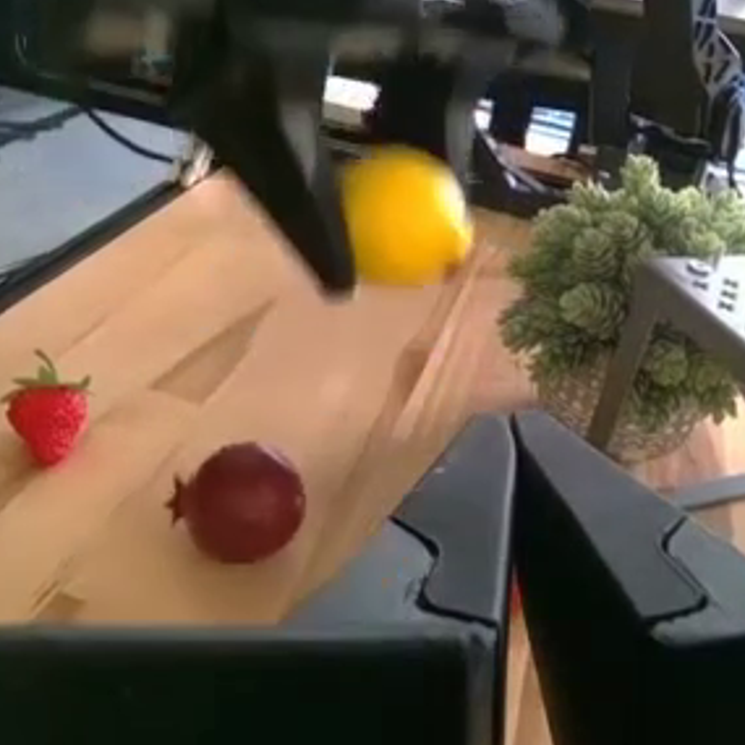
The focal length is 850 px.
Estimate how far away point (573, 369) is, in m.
0.40
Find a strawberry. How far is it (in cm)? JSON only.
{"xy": [48, 401], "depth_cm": 36.4}
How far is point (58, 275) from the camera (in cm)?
50.3
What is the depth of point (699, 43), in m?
0.61
